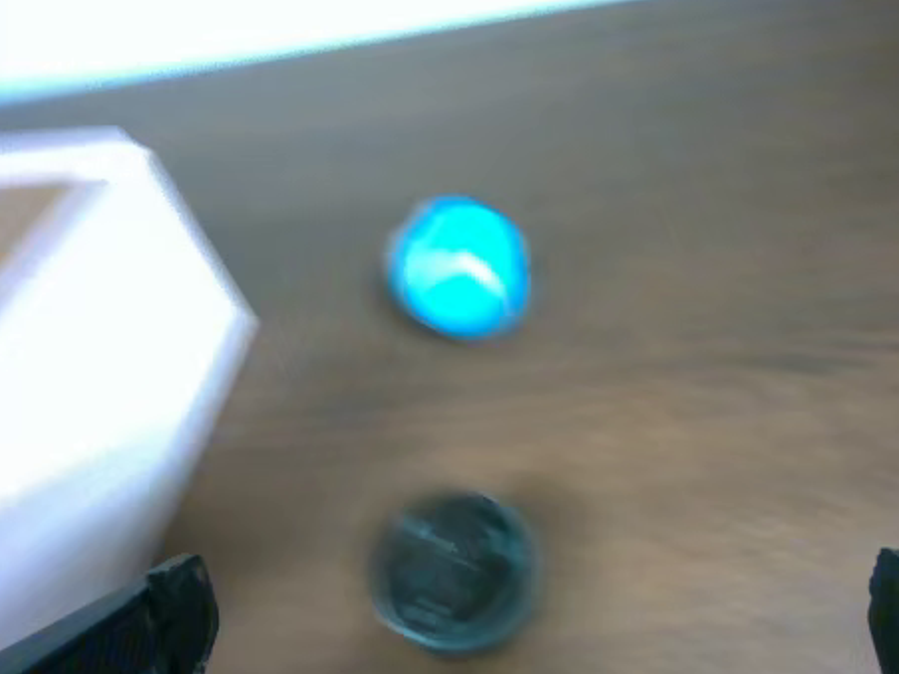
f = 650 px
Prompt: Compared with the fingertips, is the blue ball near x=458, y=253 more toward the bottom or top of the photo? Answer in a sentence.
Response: The blue ball near x=458, y=253 is closer to the top edge than the fingertips.

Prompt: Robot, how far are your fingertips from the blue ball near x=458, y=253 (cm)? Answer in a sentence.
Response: Right now, the blue ball near x=458, y=253 is 19.1 cm from the gripper tips.

